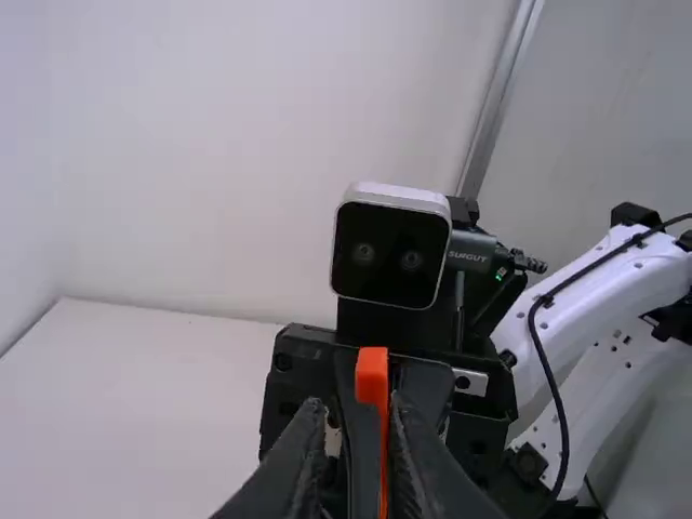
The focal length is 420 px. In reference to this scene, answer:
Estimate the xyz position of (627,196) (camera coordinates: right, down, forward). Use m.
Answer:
(0.626, -0.155, 0.962)

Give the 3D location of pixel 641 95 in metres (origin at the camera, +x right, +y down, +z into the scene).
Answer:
(0.599, -0.352, 0.874)

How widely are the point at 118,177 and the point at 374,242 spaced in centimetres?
81.8

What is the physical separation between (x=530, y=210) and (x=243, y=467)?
0.769m

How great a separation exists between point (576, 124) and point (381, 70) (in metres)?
0.429

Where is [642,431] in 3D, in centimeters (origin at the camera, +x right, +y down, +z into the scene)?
(82.5, 48.3, 119.9)

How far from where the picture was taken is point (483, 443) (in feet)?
0.597

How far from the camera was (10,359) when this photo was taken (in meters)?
0.684

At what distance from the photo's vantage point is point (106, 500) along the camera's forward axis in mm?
509

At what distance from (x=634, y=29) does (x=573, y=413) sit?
0.799 metres

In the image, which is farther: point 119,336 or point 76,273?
point 76,273

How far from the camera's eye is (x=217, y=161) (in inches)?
32.56

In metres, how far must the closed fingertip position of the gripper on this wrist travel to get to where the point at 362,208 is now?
0.080

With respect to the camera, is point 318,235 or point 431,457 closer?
point 431,457

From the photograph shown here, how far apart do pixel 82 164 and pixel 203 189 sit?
0.223 m

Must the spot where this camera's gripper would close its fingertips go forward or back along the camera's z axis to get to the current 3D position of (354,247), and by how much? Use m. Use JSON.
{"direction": "forward", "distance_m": 0.065}

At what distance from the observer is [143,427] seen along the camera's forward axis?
61.9 centimetres

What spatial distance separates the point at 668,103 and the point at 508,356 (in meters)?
0.900

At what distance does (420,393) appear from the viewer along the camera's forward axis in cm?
15.0

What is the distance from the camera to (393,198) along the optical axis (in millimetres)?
157

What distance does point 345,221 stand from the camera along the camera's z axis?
156mm

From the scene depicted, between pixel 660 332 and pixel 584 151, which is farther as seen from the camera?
pixel 584 151

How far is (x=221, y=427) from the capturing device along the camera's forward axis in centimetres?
65.5

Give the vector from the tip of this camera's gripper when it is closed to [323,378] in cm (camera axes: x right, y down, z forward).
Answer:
(-1.3, 1.2, 7.6)

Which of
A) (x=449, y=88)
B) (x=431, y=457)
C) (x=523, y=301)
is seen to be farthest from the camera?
(x=449, y=88)

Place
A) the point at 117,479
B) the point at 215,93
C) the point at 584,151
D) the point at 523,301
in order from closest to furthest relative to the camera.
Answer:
1. the point at 523,301
2. the point at 117,479
3. the point at 215,93
4. the point at 584,151

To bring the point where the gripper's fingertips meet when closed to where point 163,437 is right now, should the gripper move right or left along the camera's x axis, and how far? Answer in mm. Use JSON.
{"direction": "left", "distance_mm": 281}
